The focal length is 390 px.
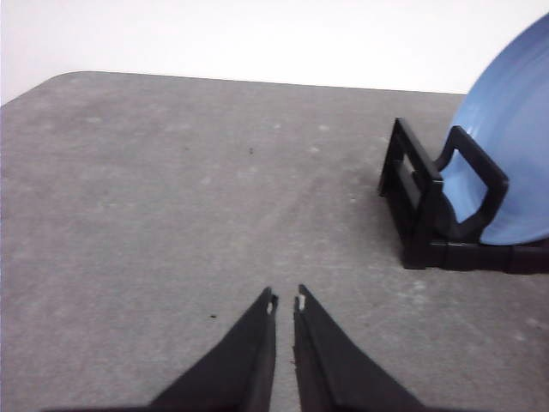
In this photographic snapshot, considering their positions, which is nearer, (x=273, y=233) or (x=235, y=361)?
(x=235, y=361)

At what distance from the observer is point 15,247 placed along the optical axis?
30.1 cm

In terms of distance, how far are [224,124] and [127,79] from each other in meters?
0.250

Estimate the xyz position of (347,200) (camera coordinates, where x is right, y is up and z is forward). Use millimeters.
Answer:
(62, 5, 386)

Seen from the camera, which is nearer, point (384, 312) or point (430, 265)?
point (384, 312)

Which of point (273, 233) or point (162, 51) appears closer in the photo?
point (273, 233)

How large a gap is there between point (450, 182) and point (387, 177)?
58 mm

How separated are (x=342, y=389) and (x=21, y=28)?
2.669 feet

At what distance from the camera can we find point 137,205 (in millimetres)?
357

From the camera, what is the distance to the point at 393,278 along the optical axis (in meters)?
0.298

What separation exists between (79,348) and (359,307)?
178mm

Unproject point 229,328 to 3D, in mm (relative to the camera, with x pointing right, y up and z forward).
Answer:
(-36, -79, 250)

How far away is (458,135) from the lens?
349mm

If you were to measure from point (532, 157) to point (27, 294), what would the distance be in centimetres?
39.4

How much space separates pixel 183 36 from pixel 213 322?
55.9 cm

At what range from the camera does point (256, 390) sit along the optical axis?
0.261 feet

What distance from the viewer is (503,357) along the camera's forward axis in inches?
9.62

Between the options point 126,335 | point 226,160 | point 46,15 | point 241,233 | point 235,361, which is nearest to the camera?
point 235,361

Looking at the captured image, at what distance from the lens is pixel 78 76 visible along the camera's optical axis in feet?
2.161

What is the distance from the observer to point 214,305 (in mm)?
265

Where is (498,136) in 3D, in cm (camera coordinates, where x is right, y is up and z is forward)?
(19.8, 6.4, 36.5)

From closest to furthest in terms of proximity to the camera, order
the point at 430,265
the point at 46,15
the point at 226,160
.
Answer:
the point at 430,265
the point at 226,160
the point at 46,15

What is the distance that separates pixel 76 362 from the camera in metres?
0.223
